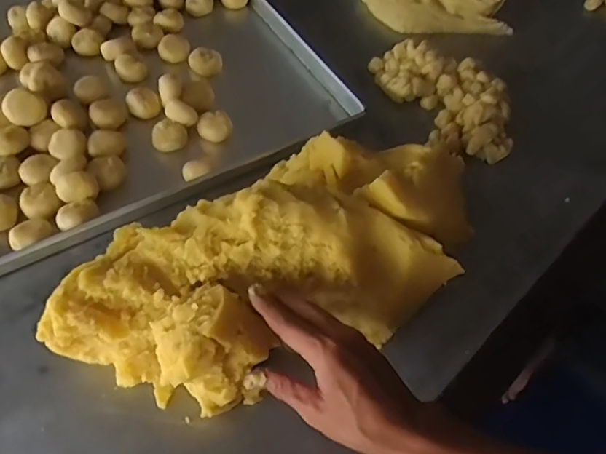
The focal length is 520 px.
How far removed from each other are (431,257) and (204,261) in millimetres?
201

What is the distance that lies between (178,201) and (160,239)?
0.103m

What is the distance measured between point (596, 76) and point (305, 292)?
509 mm

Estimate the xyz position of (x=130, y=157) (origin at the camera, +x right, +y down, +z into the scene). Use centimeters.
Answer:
(-20.8, -8.3, 62.4)

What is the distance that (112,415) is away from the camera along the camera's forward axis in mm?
436

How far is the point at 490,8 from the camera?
29.01 inches

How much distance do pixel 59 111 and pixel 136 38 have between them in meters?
0.164

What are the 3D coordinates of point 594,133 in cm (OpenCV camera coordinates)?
(36.0, -11.6, 64.3)

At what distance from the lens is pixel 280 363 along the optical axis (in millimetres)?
437

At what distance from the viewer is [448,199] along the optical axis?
514mm

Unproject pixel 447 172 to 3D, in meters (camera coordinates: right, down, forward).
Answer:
(0.143, -0.054, 0.514)

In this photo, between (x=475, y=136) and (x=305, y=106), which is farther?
(x=305, y=106)

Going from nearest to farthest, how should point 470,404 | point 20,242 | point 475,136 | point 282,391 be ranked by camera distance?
point 282,391 → point 20,242 → point 475,136 → point 470,404

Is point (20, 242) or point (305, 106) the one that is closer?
point (20, 242)

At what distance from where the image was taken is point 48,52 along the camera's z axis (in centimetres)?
66.0

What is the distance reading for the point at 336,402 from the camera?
36.7 cm

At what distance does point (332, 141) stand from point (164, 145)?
0.680ft

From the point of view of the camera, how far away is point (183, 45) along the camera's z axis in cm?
68.9

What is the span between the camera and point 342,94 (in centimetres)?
64.7

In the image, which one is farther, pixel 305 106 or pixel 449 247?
pixel 305 106

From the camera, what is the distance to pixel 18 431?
43.0 centimetres

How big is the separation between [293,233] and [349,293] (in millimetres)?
78

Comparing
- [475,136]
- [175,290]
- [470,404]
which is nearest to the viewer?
[175,290]
